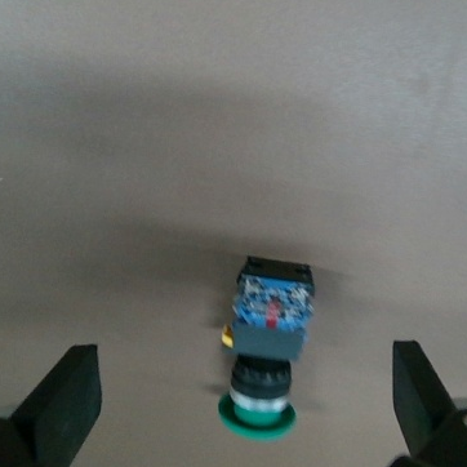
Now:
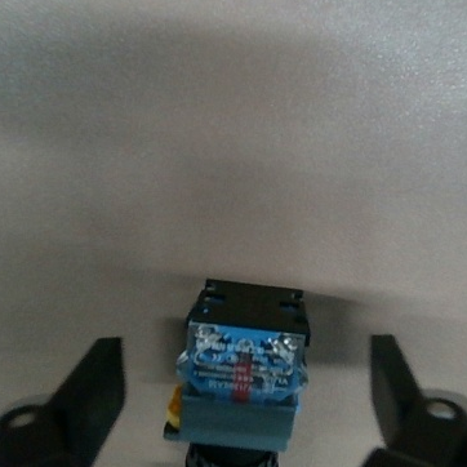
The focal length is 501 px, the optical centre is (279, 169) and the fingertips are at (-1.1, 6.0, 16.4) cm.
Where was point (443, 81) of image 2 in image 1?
[399, 134]
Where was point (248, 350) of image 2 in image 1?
[277, 294]
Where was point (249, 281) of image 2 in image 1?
[274, 257]
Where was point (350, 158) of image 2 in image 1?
[335, 178]
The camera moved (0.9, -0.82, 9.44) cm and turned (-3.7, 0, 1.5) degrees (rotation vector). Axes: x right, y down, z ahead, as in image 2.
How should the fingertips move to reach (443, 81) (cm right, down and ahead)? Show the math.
In image 1: (399, 134)
Lens distortion: small
With the camera's turn undone = (399, 134) rotated by (3.7, 0, -1.5) degrees = (398, 98)
Disparity in x = 398 - 443 = -45 px
Pixels from centre = 398 - 279 = 119 px
Depth = (focal length * move right - pixels from centre * move ahead) / disparity = (501 * 0.9 - 119 * 9.44) / (-45) = (450.9 - 1123.36) / (-45) = -672.46 / (-45) = 14.9 cm
Right of the camera = (x - centre x) * depth / focal length = (443 - 279) * 14.9 / 501 = 4.9 cm
Down from the camera = (y - centre y) * depth / focal length = (81 - 169) * 14.9 / 501 = -2.6 cm
From the fingertips = (right, down, depth) - fingertips = (4.9, -2.6, 14.9) - (-1.1, 6.0, 16.4) = (6.0, -8.6, -1.5) cm
Between the fingers? no
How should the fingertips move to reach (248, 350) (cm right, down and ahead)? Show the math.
In image 1: (277, 294)
Lens distortion: small
With the camera's turn undone = (277, 294) rotated by (3.7, 0, -1.5) degrees = (280, 260)
Disparity in y = 260 - 350 = -90 px
Pixels from centre = 260 - 169 = 91 px
Depth = (focal length * move down - pixels from centre * move ahead) / disparity = (501 * (-0.82) - 91 * 9.44) / (-90) = (-410.82 - 859.04) / (-90) = -1269.86 / (-90) = 14.1 cm
Right of the camera = (x - centre x) * depth / focal length = (248 - 279) * 14.1 / 501 = -0.9 cm
Down from the camera = (y - centre y) * depth / focal length = (350 - 169) * 14.1 / 501 = 5.1 cm
From the fingertips = (right, down, depth) - fingertips = (-0.9, 5.1, 14.1) - (-1.1, 6.0, 16.4) = (0.2, -0.9, -2.3) cm
Between the fingers? maybe
